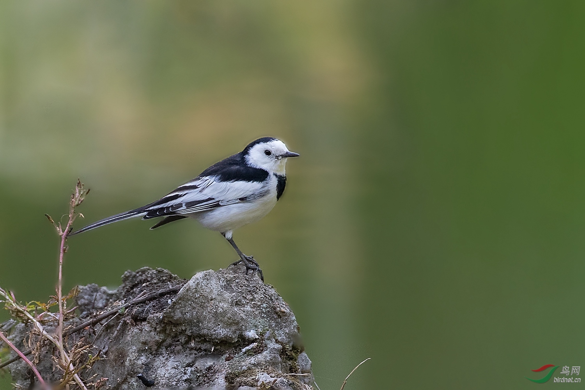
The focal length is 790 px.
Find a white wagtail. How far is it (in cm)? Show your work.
Location: (224, 194)
Edge pixels: (71, 235), (298, 154)
Span in the image = √((298 − 71)² + (235 − 154)²) = 241 px
Actual span ≈ 17.5 cm
Depth = focal length × actual span / span in the image = 790 × 17.5 / 241 = 57.4 cm
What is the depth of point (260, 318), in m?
0.456
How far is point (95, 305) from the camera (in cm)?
50.5
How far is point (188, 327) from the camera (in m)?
0.444
